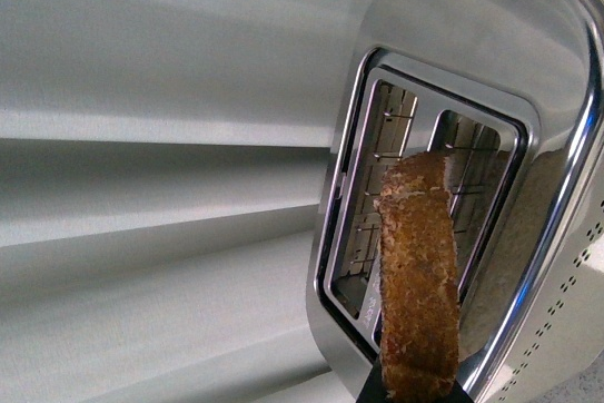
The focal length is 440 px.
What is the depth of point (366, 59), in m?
0.23
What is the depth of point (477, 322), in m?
0.20
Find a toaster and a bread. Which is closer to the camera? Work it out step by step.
Toaster: pixel (564, 100), depth ≈ 15.4 cm
Bread: pixel (418, 271), depth ≈ 8.2 cm
Depths: 8.2 < 15.4
Closer: bread
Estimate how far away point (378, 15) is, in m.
0.23
